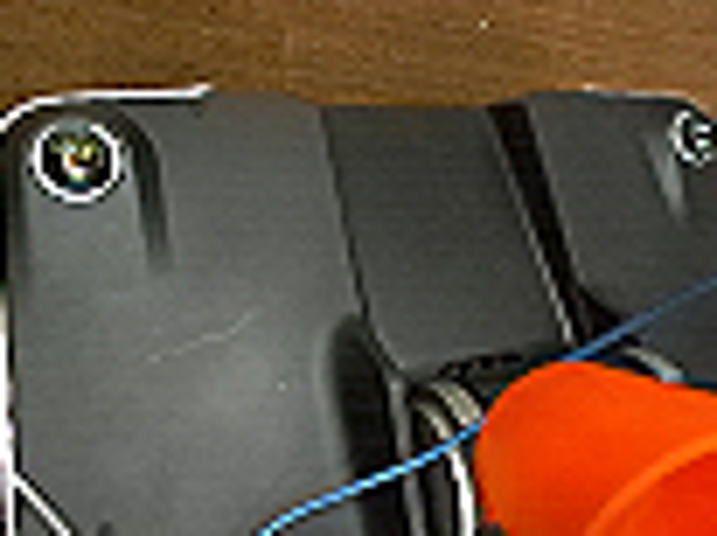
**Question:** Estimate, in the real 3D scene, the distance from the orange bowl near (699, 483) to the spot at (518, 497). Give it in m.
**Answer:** 0.060 metres

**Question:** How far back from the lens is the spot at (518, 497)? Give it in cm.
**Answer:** 14.8 centimetres

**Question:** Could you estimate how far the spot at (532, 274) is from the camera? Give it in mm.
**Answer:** 539 millimetres

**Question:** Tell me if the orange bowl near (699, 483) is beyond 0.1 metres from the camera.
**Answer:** yes

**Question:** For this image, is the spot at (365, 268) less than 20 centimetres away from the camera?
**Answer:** no

